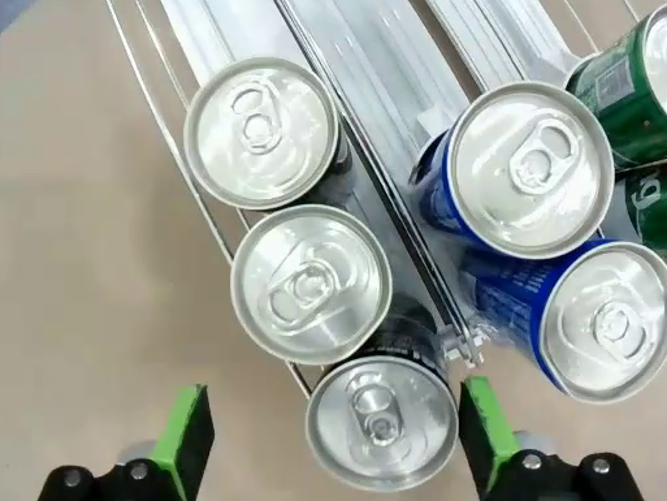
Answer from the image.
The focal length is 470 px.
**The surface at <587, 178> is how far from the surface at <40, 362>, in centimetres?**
About 36.1 cm, straight-line.

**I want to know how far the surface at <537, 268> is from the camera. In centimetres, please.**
Somewhere near 14.0 cm.

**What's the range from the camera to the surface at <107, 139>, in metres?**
Estimated at 0.283 m.

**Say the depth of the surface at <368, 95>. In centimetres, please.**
Depth: 26.1 cm.

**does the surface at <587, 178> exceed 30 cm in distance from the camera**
Nope.

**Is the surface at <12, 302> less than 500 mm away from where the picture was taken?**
Yep.

